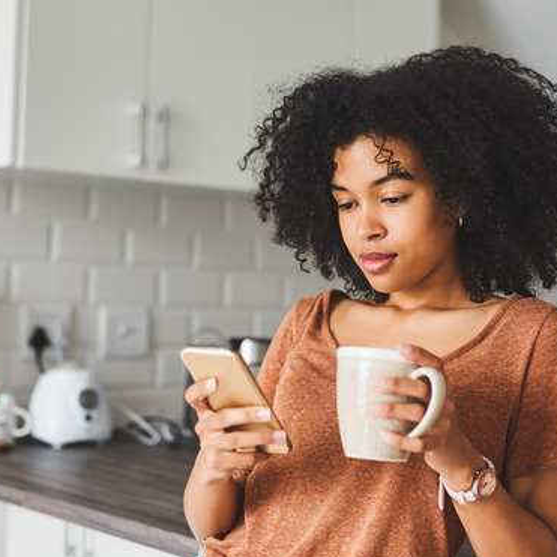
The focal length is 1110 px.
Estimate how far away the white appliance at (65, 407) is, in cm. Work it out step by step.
Edges: (27, 409), (109, 409)
Actual size ≈ 18.1 cm
Apparent size = 109 − 27 = 82 px
Distance = focal length × actual size ÷ apparent size = 1110 × 18.1 ÷ 82 = 245.0 cm
